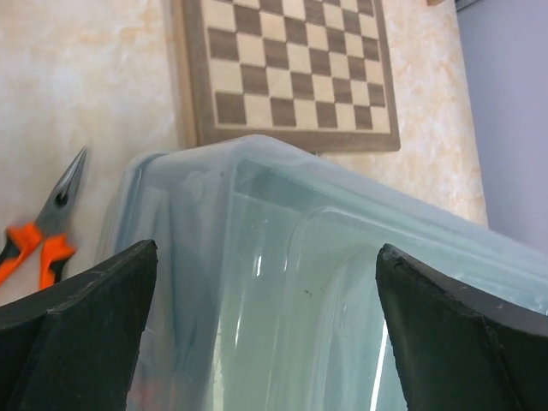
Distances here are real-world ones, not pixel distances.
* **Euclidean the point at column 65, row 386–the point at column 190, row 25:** 12 inches
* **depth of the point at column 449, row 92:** 25 inches
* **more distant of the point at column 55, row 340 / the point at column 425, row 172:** The point at column 425, row 172
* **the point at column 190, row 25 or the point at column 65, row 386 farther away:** The point at column 190, row 25
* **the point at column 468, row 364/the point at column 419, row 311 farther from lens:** The point at column 419, row 311
